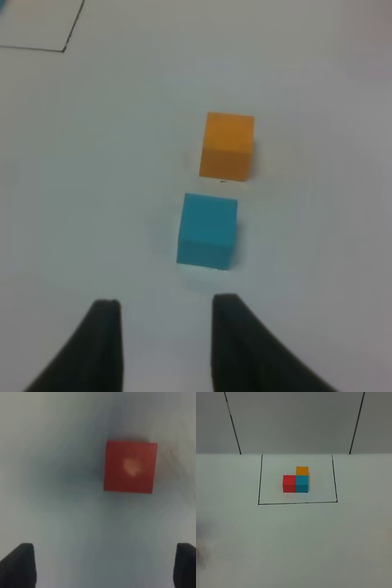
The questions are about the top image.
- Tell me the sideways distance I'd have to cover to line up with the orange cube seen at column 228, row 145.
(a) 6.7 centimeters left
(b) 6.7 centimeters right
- b
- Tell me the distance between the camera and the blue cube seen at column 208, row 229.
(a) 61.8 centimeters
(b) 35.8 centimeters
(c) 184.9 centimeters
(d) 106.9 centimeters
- b
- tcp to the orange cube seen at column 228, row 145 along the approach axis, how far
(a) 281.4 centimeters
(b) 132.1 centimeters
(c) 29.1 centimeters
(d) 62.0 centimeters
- c
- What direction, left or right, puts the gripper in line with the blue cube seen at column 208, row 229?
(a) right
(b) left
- a
